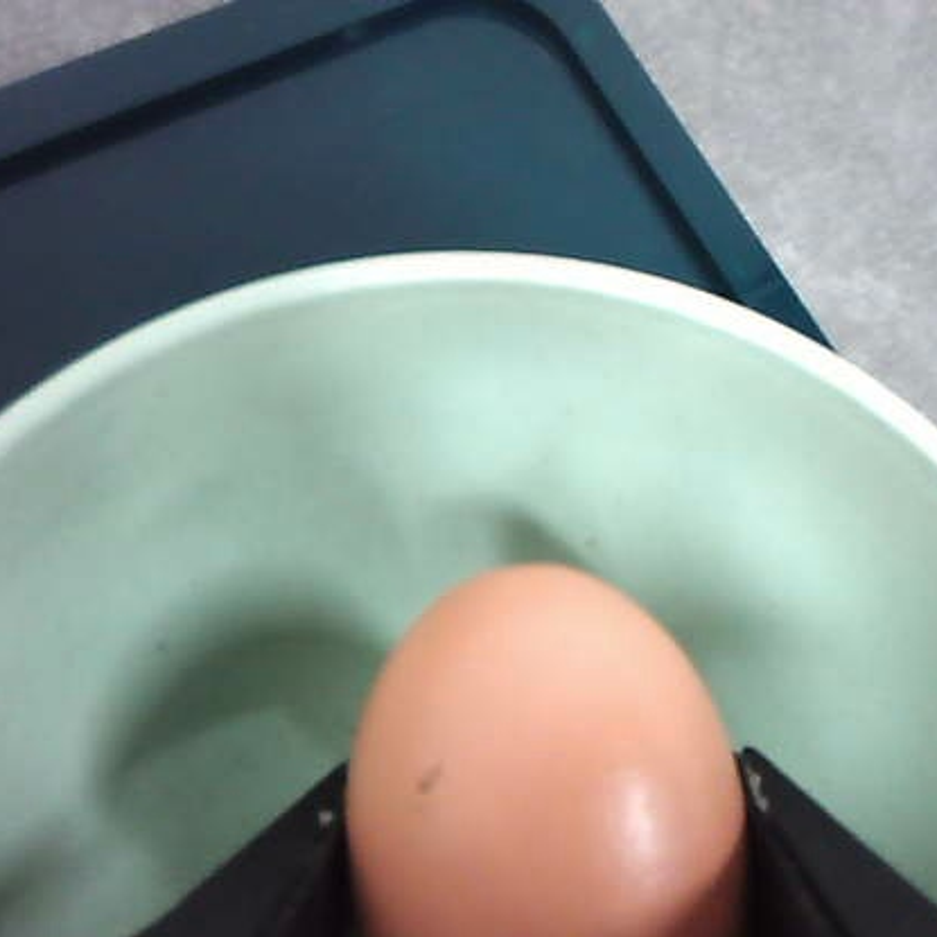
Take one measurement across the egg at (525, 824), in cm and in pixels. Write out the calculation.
Physical size ≈ 4.1 cm
Endpoints: (346, 824), (743, 824)
Size in the image = 743 − 346 = 397 px
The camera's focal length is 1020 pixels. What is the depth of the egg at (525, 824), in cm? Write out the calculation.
Distance = focal length × physical size ÷ size in the image = 1020 × 4.1 ÷ 397 = 10.5 cm
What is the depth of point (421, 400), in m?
0.124
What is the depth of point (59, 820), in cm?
12.0
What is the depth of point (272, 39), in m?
0.178
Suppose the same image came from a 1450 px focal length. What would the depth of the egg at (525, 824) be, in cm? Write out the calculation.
Distance = focal length × physical size ÷ size in the image = 1450 × 4.1 ÷ 397 = 15.0 cm
